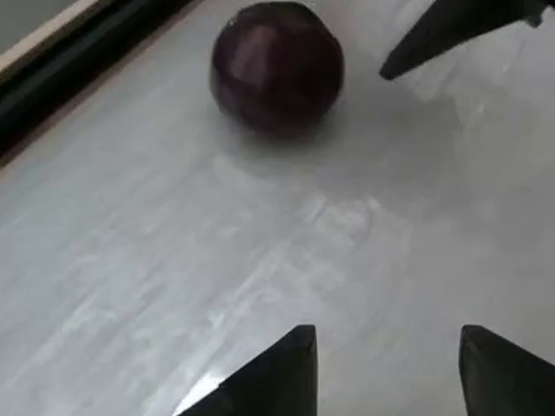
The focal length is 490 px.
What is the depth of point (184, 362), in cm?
22.4
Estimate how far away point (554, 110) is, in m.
0.309
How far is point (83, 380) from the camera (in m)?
0.215
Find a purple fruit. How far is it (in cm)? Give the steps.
Position in the image: (276, 52)
Edges: (211, 67), (343, 67)
Span in the image = 343 - 211 = 132 px
Real span ≈ 6.6 cm
Depth = focal length * real span / span in the image = 490 * 6.6 / 132 = 24.5 cm
